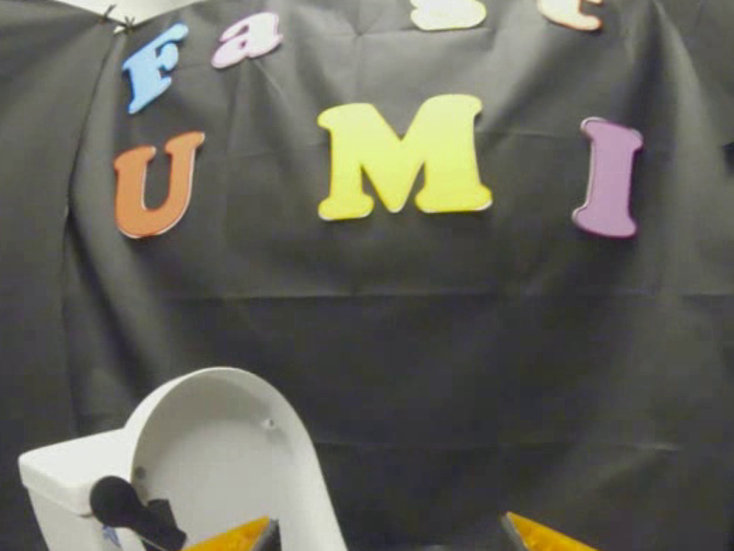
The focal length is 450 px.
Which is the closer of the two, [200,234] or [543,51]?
[543,51]

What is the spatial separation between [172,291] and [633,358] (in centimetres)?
113.9

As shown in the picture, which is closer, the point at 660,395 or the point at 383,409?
the point at 660,395

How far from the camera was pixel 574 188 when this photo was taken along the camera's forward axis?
89.4cm

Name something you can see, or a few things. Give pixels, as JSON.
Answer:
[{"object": "toilet lid", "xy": [231, 455]}, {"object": "tank", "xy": [72, 495]}]

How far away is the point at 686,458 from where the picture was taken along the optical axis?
0.700 meters

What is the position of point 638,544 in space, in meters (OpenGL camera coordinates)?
(0.627, -0.682, -0.719)

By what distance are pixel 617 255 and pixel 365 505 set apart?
91.3cm

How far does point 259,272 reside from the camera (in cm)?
107.6

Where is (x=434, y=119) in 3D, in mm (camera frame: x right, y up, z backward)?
(142, 407, -955)

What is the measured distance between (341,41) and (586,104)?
61.5cm

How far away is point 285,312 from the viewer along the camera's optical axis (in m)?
1.062

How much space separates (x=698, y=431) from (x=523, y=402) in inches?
16.12

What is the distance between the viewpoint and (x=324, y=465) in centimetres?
103.2

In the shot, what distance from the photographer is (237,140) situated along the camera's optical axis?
3.611 ft

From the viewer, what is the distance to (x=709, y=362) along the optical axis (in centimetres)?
70.9

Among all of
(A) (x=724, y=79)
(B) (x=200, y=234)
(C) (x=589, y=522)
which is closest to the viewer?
(A) (x=724, y=79)

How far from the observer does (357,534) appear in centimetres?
100.3
